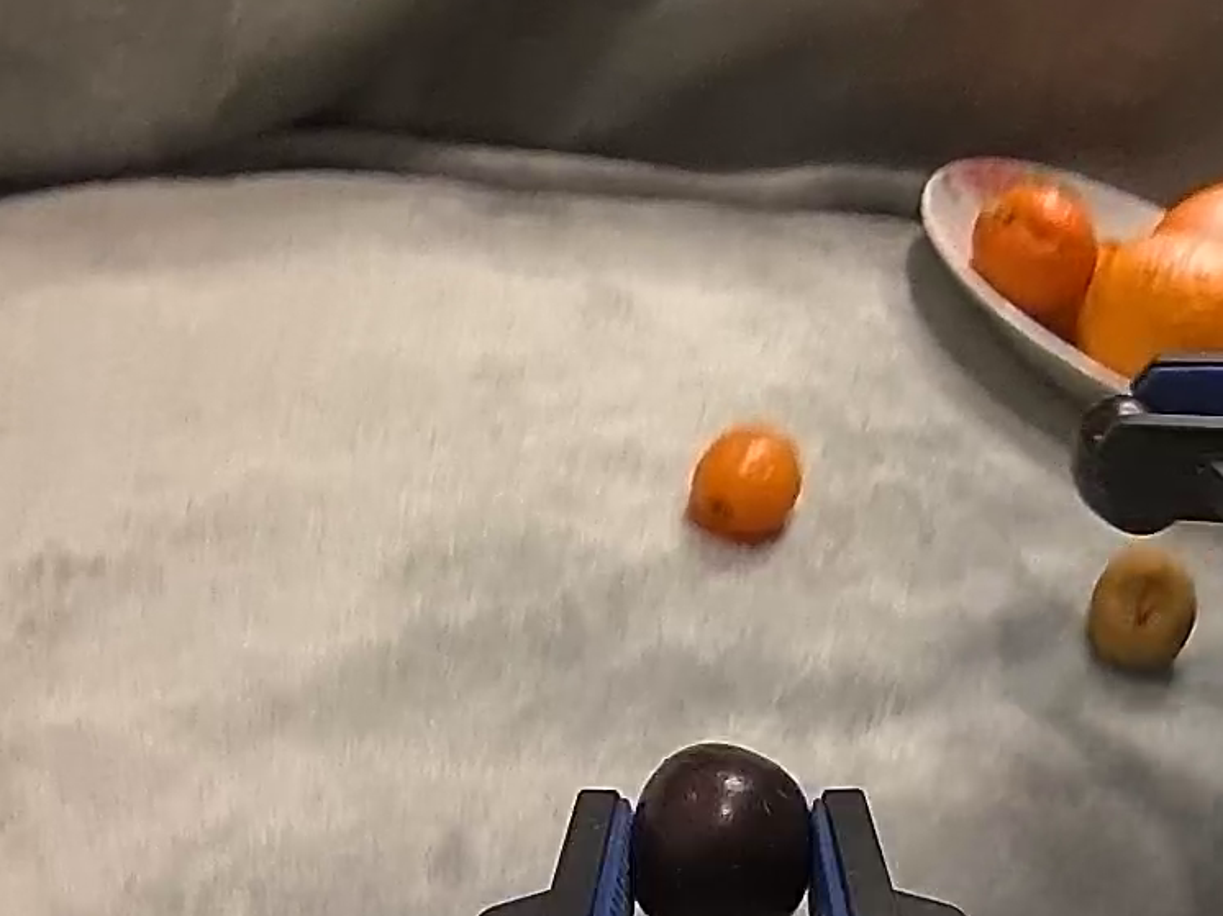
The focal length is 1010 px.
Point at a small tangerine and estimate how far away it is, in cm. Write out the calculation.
Pixel: (746, 485)
Opposite edges: (725, 545), (765, 425)
Size in pixels = √((765 − 725)² + (545 − 425)²) = 126 px
Real size ≈ 2.8 cm
Depth = focal length × real size ÷ size in pixels = 1010 × 2.8 ÷ 126 = 22.4 cm
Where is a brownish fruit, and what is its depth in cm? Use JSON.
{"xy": [1140, 613], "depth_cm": 21.7}
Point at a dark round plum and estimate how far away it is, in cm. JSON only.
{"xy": [722, 846], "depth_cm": 10.9}
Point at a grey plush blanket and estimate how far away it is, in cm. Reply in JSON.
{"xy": [87, 621], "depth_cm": 16.9}
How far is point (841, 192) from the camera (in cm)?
37.7
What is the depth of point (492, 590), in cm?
20.0
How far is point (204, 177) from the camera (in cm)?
29.6
